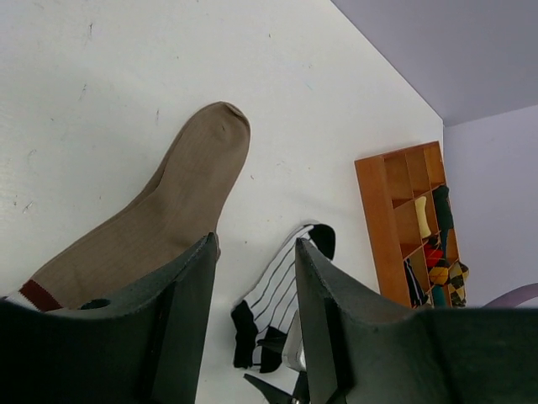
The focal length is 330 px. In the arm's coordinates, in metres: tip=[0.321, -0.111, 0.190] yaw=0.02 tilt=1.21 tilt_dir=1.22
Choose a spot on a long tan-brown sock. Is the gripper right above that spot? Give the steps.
Long tan-brown sock: pixel (176, 209)
Where the gripper would land: (117, 250)
Error right in the picture ≈ 0.050 m
Error up in the picture ≈ 0.040 m
Picture right, in the arm's axes = (cos(yaw), sin(yaw)) = (cos(0.02), sin(0.02)) = (1.000, 0.020)
Picture up, in the arm's axes = (-sin(yaw), cos(yaw)) = (-0.020, 1.000)
Move = error right * picture right + error up * picture up = 0.050 * (1.000, 0.020) + 0.040 * (-0.020, 1.000) = (0.049, 0.041) m
Target = tip + move = (0.321, -0.111) + (0.049, 0.041) = (0.370, -0.070) m
Distance to move = sqrt(0.049^2 + 0.041^2) = 0.064 m
Lined up (within 0.02 m)? 0.064 >= 0.02, so no
